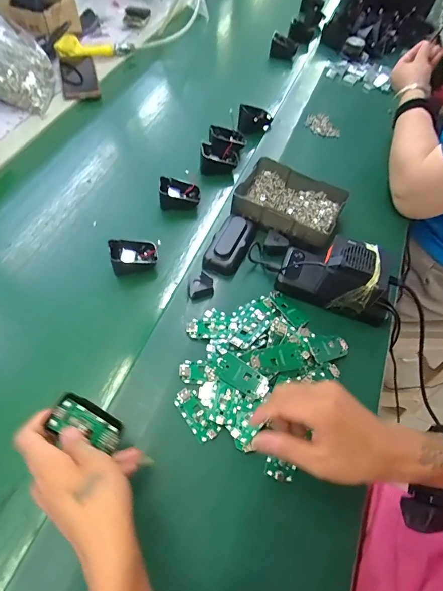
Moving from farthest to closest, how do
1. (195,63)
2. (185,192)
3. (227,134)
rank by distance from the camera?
(195,63)
(227,134)
(185,192)

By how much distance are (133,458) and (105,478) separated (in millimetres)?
62

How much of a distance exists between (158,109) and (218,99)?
0.39 meters

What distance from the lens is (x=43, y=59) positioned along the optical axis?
73.0 cm

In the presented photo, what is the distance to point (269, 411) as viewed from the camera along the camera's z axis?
300 mm

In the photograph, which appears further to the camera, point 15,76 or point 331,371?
point 15,76

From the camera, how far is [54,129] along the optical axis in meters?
0.73

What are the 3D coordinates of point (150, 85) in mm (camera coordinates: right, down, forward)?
(-192, -548, 971)

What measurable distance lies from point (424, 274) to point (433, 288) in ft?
0.11

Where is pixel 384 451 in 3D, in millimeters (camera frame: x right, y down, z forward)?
(137, 132, 280)

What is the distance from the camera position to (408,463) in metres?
0.28

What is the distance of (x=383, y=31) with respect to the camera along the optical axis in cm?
104.8

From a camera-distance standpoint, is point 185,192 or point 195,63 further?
point 195,63

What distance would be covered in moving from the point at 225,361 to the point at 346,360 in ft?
0.54

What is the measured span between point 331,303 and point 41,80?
0.72 metres

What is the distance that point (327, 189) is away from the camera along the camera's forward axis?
0.60m

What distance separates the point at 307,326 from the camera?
0.46 metres

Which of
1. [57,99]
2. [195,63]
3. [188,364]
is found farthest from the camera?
[195,63]

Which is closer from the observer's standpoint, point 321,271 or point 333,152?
point 321,271

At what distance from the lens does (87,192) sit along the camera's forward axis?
0.61 meters

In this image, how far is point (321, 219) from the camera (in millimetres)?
555

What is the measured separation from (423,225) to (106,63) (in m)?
0.80

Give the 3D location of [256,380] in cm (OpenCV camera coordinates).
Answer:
(4.0, 9.9, 38.3)
